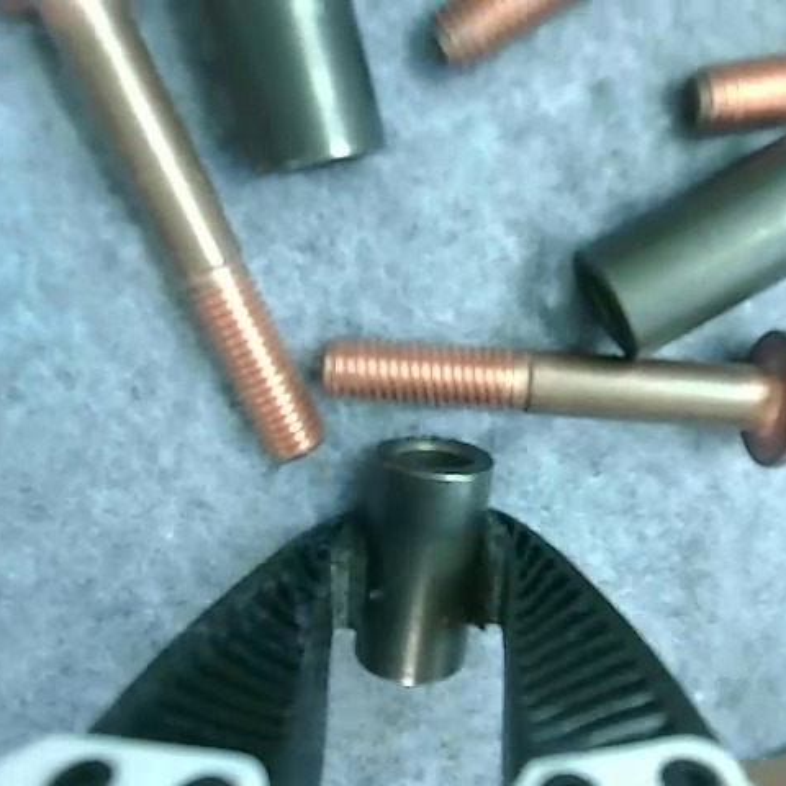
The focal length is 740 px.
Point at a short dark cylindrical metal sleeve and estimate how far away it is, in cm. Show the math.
Location: (775, 212)
Endpoints: (693, 191), (751, 295)
Apparent span = sqrt((751 - 693)^2 + (295 - 191)^2) = 119 px
Physical span ≈ 1.6 cm
Distance from the camera = focal length * physical span / apparent span = 740 * 1.6 / 119 = 9.9 cm
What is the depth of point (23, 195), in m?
0.100
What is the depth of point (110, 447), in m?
0.111
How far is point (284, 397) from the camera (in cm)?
10.6
